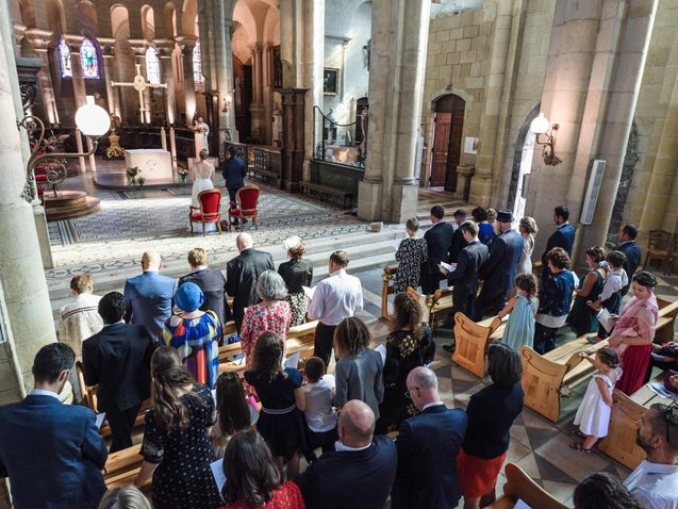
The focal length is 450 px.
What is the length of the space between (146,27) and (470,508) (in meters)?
26.8

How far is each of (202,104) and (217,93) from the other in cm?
766

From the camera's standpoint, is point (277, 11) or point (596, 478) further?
point (277, 11)

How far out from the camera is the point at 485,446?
2.83 m

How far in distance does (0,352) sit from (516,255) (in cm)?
507

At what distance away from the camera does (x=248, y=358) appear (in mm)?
3671

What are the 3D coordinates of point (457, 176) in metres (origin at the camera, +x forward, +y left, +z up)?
(14.99, -3.92, 2.60)

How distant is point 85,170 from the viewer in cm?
1698

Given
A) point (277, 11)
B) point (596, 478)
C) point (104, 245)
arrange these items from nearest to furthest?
point (596, 478) → point (104, 245) → point (277, 11)

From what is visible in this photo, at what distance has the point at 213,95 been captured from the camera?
1827 centimetres

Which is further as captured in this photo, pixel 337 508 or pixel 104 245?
pixel 104 245

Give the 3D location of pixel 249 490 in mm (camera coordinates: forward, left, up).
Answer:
(1876, 371, -979)

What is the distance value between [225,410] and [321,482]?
2.32 ft

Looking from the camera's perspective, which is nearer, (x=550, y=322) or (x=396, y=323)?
(x=396, y=323)

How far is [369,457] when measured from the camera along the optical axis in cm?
219

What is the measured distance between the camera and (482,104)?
13534 mm

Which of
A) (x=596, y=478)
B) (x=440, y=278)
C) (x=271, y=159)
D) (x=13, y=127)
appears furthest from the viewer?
(x=271, y=159)

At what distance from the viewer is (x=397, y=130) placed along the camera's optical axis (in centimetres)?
988

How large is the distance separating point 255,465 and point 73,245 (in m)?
8.04

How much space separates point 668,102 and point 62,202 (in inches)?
511

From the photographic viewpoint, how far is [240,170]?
32.6 ft

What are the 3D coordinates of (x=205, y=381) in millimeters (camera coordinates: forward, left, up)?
(3429, 1009, -965)

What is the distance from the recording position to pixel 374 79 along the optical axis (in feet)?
31.9
